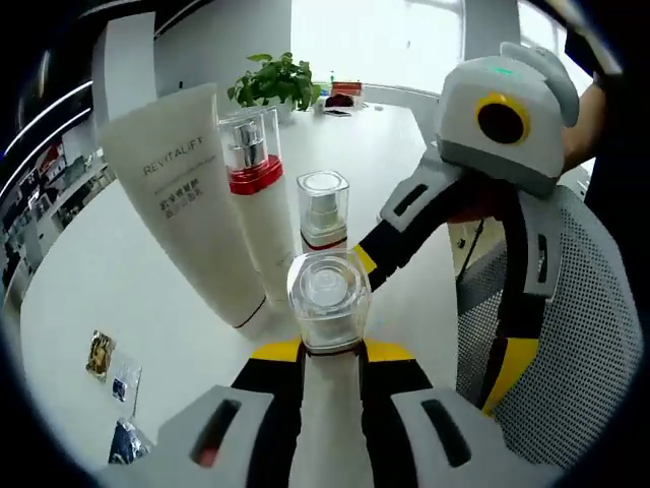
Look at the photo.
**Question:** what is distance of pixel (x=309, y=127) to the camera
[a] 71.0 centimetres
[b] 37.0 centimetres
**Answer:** a

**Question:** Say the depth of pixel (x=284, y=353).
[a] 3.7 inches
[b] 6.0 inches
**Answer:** a

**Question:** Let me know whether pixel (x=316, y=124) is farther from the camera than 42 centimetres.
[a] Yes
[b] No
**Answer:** a

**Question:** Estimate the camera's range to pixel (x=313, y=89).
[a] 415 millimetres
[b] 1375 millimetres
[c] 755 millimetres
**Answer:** c

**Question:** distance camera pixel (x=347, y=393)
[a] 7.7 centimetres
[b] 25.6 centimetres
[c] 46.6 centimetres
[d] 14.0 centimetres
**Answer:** d

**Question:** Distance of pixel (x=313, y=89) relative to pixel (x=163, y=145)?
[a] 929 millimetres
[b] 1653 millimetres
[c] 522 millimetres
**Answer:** a

